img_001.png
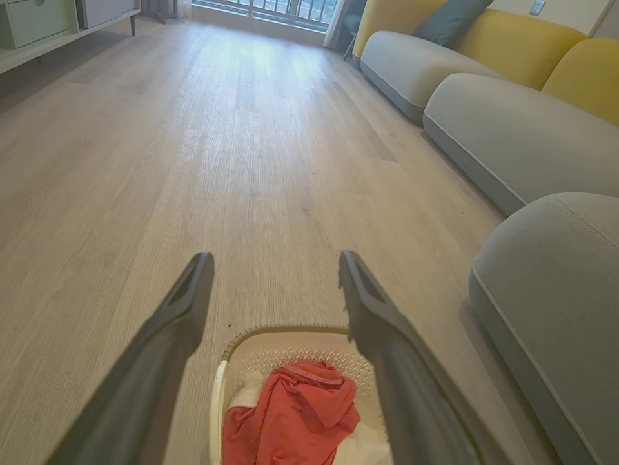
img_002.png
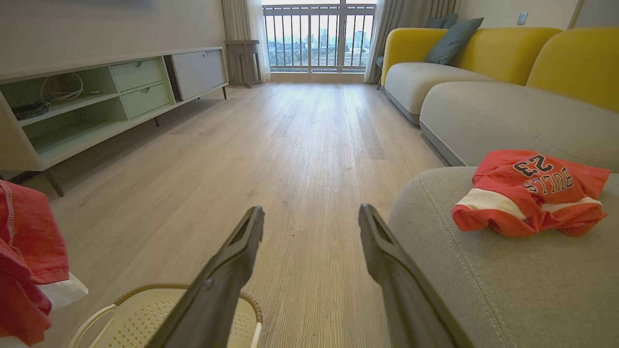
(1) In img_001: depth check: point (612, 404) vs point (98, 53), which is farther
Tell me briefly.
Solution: Point (98, 53).
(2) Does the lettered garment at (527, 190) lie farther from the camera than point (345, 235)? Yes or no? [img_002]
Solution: No
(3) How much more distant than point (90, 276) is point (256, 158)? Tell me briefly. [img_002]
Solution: Around 672 mm, I think.
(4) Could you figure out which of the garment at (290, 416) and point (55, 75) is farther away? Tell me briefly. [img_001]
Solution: Point (55, 75), by depth.
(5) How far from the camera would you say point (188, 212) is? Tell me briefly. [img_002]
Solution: 942 mm.
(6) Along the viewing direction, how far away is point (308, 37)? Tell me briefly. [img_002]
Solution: It's 3592 mm away.
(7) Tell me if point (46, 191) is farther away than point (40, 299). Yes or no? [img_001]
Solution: Yes
